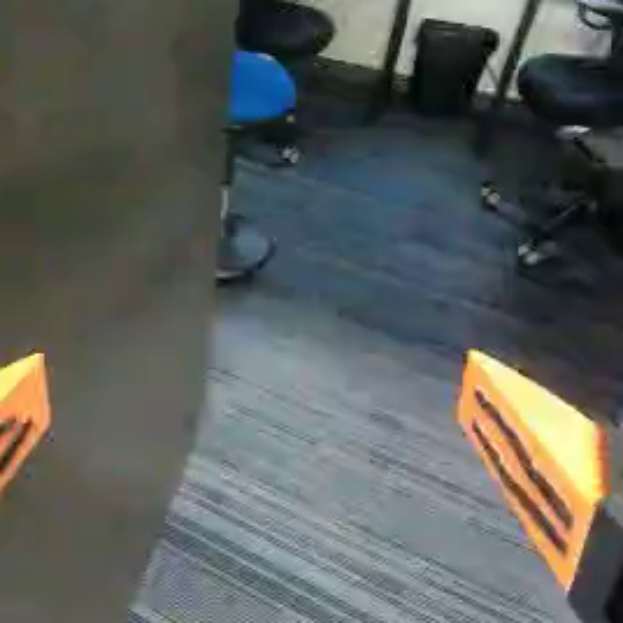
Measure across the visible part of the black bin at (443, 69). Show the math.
True size ~ 32.1 cm
Edge pixels: (414, 64), (480, 76)
Size in pixels = sqrt((480 - 414)**2 + (76 - 64)**2) = 67 px
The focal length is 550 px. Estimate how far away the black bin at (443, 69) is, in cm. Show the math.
Depth = focal length * true size / size in pixels = 550 * 32.1 / 67 = 263.5 cm
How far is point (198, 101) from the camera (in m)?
0.68
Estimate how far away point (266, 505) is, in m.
1.05
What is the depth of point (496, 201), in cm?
207.2
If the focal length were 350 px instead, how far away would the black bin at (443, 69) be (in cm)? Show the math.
Depth = focal length * true size / size in pixels = 350 * 32.1 / 67 = 167.7 cm
